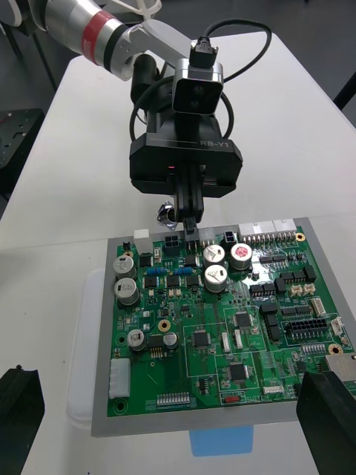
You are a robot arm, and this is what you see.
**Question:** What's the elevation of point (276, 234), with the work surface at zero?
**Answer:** 0.157 meters.

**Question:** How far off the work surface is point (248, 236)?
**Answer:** 0.158 meters.

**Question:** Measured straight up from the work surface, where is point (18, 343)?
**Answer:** 0.000 meters.

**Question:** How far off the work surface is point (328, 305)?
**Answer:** 0.149 meters.

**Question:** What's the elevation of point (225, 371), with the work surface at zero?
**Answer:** 0.148 meters.

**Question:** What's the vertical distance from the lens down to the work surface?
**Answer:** 0.362 meters.

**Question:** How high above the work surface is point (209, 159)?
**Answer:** 0.181 meters.

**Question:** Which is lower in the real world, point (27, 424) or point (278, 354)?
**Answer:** Point (278, 354).

